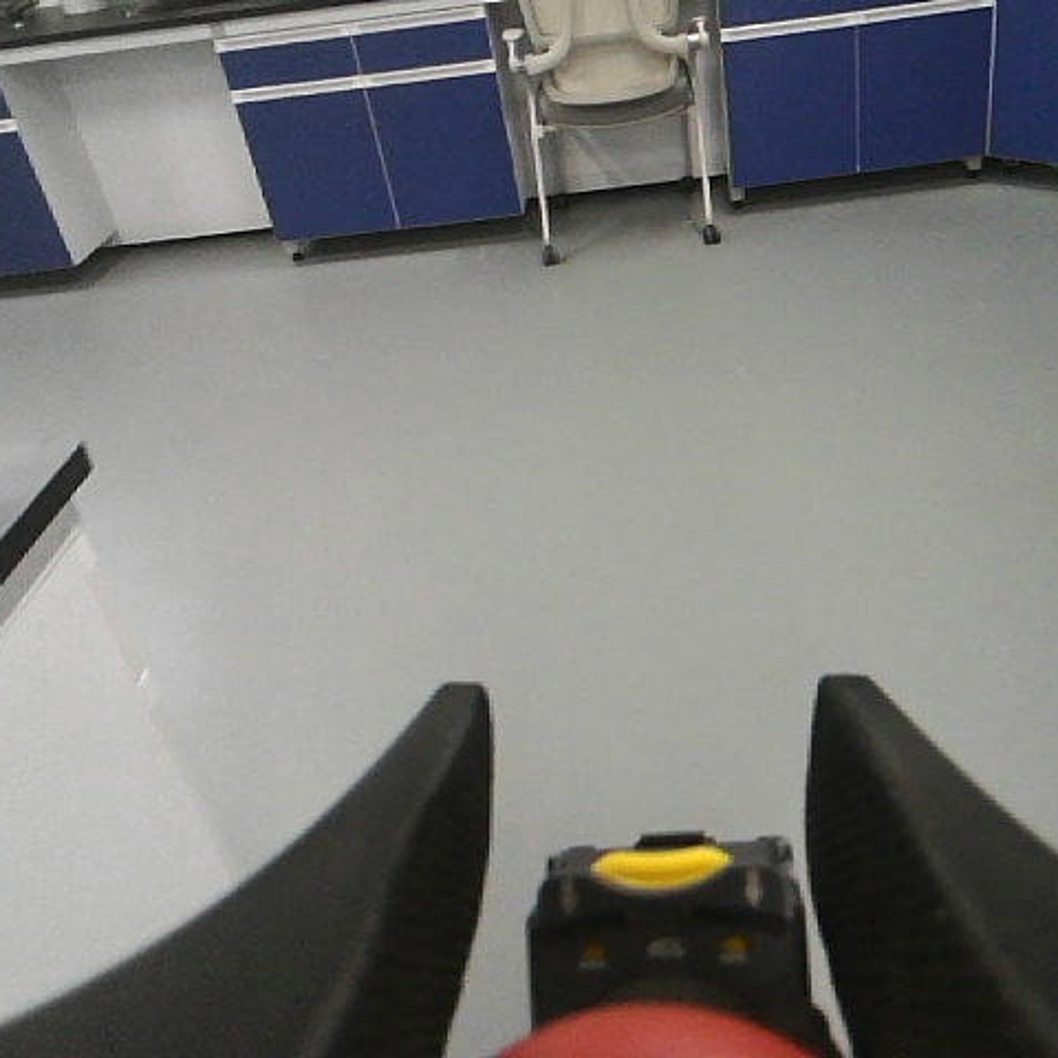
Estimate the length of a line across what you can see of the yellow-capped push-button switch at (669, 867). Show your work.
True size ≈ 1.6 cm
Edge pixels: (594, 872), (728, 864)
Size in pixels = √((728 - 594)² + (872 - 864)²) = 134 px
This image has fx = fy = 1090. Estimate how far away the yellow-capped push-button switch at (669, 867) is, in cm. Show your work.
Depth = focal length · true size / size in pixels = 1090 · 1.6 / 134 = 13.0 cm
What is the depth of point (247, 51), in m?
3.12
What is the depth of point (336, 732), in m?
1.63
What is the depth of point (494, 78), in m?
3.17
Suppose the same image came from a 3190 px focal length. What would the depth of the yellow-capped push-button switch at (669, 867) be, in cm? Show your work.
Depth = focal length · true size / size in pixels = 3190 · 1.6 / 134 = 38.1 cm
